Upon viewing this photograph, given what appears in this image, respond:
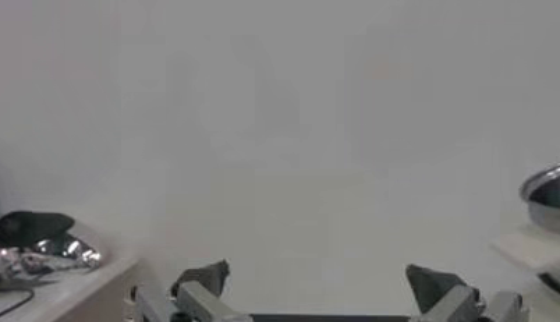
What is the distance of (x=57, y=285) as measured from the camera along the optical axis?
641mm

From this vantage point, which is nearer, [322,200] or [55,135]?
[322,200]

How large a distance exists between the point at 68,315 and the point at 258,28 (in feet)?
1.907

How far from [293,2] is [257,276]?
1.441 ft

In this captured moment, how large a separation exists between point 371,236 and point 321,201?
96 millimetres

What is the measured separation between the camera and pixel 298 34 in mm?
715

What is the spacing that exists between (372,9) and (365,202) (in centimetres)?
29.7

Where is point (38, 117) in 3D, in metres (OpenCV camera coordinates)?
(-0.404, -0.072, 0.786)

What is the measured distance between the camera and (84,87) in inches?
30.35

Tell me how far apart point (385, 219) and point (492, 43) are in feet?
1.014

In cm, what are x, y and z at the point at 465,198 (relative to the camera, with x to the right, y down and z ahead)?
(28.6, 5.8, 69.2)

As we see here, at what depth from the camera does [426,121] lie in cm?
69.3

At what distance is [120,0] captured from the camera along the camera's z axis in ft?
2.477

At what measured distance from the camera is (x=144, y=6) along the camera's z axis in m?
0.749

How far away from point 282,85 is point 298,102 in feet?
0.122

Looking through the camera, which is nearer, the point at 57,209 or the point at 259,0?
the point at 259,0

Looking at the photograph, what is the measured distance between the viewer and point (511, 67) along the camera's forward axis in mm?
668

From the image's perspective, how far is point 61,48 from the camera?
0.773 metres

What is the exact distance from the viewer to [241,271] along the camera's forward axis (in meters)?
0.753

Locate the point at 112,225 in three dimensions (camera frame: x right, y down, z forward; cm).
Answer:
(-27.9, 10.7, 77.9)
